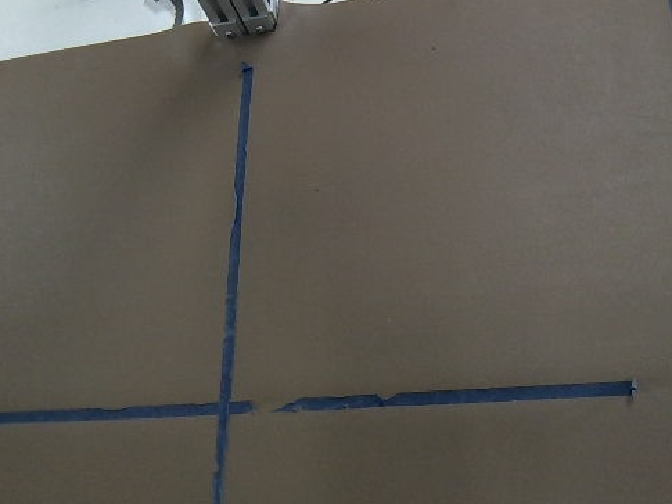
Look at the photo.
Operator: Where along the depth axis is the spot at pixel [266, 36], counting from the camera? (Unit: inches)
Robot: 25.5 inches
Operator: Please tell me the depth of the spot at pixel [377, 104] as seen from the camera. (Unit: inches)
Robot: 23.1 inches
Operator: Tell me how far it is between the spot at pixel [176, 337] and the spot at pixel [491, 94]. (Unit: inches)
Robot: 13.5 inches
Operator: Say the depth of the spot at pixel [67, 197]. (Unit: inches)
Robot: 25.2 inches
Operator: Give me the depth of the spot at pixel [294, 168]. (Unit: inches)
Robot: 23.0 inches
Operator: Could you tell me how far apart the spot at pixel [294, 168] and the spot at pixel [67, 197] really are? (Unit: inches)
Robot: 9.2 inches
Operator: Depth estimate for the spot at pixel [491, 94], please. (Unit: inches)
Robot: 22.0 inches
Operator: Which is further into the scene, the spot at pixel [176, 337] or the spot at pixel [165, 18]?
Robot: the spot at pixel [165, 18]
